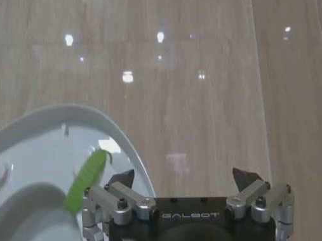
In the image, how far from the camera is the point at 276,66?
527 millimetres

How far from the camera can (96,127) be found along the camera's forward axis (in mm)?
332

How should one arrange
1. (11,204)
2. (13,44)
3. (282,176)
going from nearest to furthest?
1. (11,204)
2. (282,176)
3. (13,44)

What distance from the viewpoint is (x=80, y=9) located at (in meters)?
0.64

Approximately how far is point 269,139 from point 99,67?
517mm

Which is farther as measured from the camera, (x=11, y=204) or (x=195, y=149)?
(x=195, y=149)

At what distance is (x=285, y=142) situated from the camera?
0.50 metres

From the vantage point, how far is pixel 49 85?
609mm

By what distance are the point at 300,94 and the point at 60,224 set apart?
501mm

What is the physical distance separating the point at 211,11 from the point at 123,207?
1.994 feet

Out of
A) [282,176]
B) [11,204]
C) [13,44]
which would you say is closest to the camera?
[11,204]

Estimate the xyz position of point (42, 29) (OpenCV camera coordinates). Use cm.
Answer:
(-35.5, -20.5, 63.7)

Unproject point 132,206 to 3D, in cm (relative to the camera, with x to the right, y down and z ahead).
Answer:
(-1.8, 4.2, 13.6)

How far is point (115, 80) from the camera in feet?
1.99

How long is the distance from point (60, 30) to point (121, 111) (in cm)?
26.8

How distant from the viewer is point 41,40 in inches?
24.82

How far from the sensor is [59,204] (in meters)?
0.30

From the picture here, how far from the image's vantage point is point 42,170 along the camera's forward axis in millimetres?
289

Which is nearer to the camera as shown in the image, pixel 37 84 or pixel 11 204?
pixel 11 204

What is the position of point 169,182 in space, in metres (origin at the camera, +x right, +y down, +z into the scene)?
(0.026, 0.127, 0.560)

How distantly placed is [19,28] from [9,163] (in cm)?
48.0

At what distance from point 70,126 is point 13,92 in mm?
389

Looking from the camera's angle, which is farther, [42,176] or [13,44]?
[13,44]
